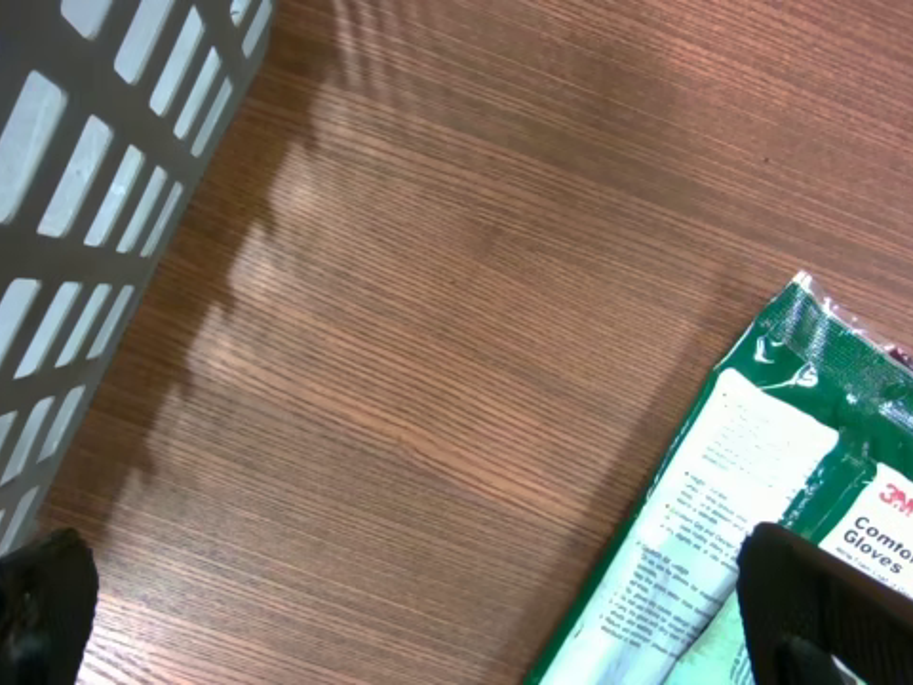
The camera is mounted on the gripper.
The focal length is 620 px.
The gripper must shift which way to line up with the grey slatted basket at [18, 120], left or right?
left

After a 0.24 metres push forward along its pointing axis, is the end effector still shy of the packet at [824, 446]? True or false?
False.

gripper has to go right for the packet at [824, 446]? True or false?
True.

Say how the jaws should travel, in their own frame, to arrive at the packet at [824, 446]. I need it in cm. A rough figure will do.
right: 16, down: 7, forward: 13

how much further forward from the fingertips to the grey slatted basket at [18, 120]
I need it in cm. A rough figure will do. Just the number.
5

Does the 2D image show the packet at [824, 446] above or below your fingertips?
Above.

